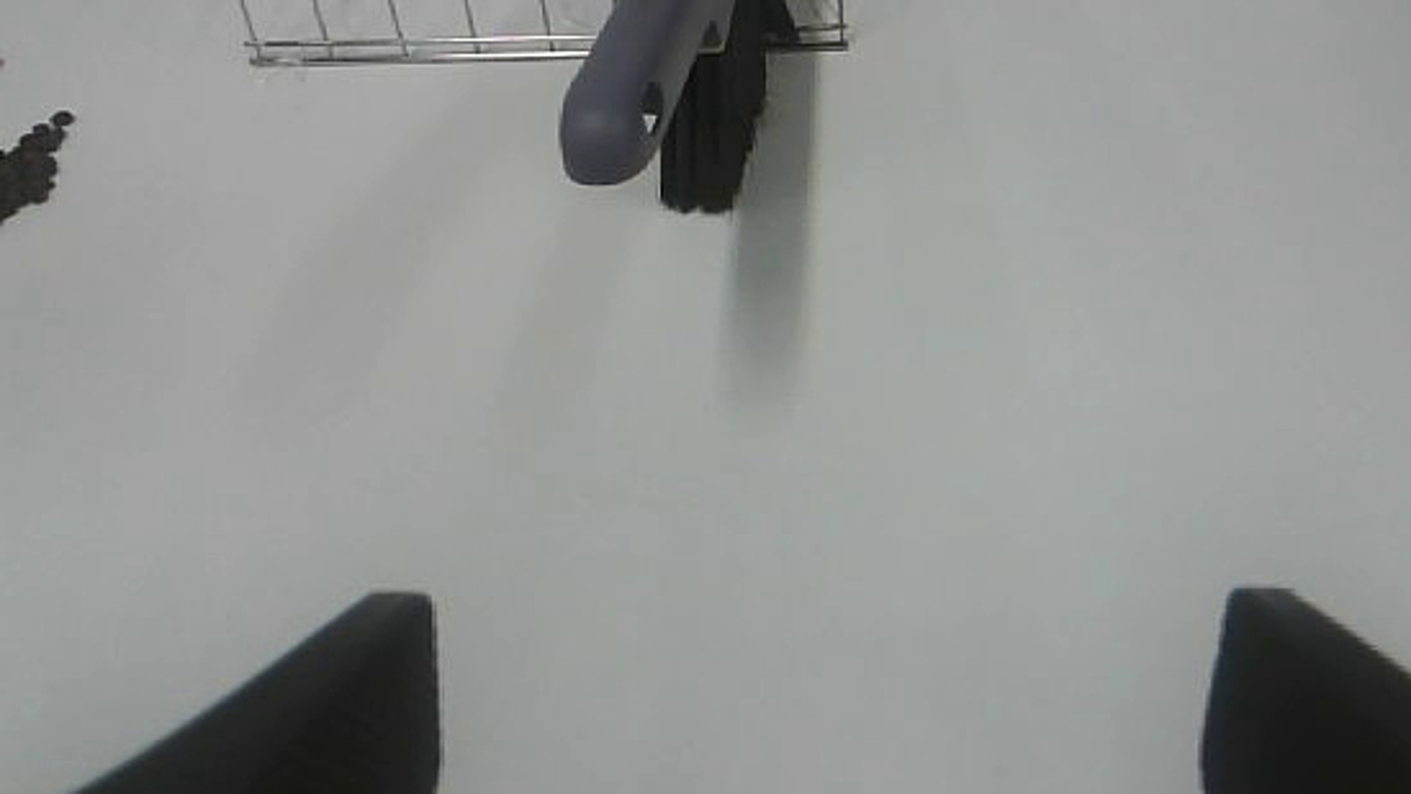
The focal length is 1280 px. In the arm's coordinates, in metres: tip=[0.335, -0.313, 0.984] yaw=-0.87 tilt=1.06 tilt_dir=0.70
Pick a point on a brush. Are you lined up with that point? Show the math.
Brush: pixel (674, 6)
Where the gripper would land if lowered vertically: below the image
Offset right in the image ≈ -0.043 m
Offset up in the image ≈ 0.328 m
Image right, in the arm's axes = (cos(yaw), sin(yaw)) = (cos(-0.87), sin(-0.87)) = (0.645, -0.764)
Image up, in the arm's axes = (-sin(yaw), cos(yaw)) = (0.764, 0.645)
Move = offset right * image right + offset up * image up = -0.043 * (0.645, -0.764) + 0.328 * (0.764, 0.645) = (0.223, 0.244) m
New position = tip + move = (0.335, -0.313) + (0.223, 0.244) = (0.558, -0.069) m
Distance to move = sqrt(0.223^2 + 0.244^2) = 0.331 m
Lined up (within 0.02 m)? 0.331 >= 0.02, so no
